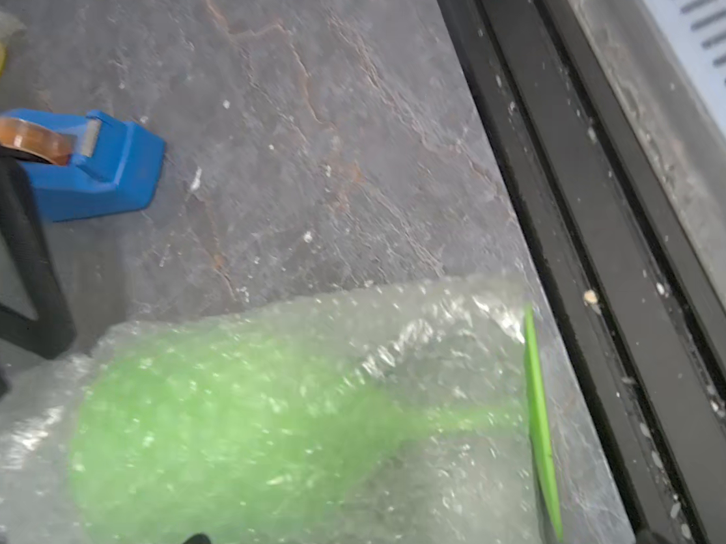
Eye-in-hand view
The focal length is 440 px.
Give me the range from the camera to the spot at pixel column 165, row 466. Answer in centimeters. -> 16.3 centimeters.
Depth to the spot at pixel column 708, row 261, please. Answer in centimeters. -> 16.6 centimeters.
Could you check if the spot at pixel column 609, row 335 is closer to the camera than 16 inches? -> Yes.
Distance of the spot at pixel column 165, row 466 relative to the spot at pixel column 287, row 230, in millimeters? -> 140 millimeters.
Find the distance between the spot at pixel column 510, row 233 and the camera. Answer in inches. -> 8.3 inches.
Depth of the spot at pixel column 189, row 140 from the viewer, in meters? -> 0.329 meters.
